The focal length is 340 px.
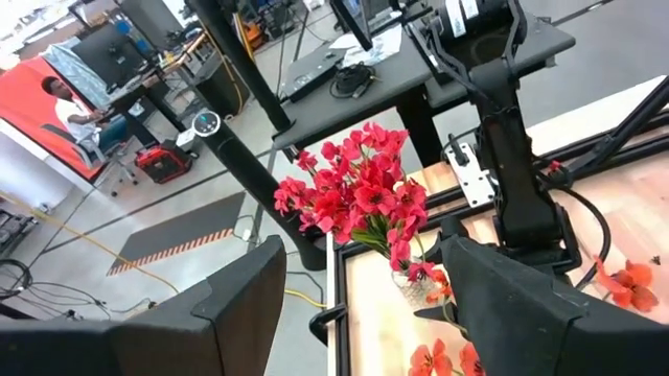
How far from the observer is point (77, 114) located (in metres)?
3.703

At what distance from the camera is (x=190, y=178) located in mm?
3532

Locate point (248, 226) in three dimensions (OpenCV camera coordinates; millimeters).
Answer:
(-657, 259, 2501)

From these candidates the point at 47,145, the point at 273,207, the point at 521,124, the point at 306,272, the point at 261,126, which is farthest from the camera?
the point at 47,145

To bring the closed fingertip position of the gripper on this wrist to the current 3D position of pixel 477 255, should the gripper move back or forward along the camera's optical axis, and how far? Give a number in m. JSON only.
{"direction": "back", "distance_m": 0.021}

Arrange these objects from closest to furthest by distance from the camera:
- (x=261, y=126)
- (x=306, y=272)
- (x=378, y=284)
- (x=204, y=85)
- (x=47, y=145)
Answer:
(x=378, y=284) < (x=306, y=272) < (x=261, y=126) < (x=204, y=85) < (x=47, y=145)

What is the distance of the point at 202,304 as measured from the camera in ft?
0.208

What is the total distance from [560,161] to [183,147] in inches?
149.27

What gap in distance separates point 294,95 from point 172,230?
241.5 centimetres

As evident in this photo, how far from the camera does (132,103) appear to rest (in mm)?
3461

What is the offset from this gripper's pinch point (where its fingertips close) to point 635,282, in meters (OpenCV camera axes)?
(0.193, 0.044, 0.119)

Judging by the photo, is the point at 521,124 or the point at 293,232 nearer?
the point at 521,124

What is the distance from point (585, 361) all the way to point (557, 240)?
411mm

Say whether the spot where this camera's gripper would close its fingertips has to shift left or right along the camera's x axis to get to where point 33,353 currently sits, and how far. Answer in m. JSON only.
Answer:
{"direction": "left", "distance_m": 0.042}

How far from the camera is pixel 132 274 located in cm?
279.9

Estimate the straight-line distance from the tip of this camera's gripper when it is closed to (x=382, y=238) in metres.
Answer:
0.300

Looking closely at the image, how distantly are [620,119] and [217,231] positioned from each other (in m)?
2.517

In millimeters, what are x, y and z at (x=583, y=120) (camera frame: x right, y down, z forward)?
(496, -142, 674)

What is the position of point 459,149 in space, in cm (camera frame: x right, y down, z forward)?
(26.8, -9.0, 74.3)

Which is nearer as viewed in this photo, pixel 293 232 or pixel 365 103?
pixel 365 103

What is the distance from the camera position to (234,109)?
4.162 metres

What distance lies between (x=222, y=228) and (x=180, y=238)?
465 mm

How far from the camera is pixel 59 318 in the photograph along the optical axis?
2.559m

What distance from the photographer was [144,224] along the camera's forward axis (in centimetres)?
331.5

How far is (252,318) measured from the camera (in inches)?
2.98

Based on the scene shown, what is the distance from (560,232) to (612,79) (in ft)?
6.739

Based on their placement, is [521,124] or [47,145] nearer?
[521,124]
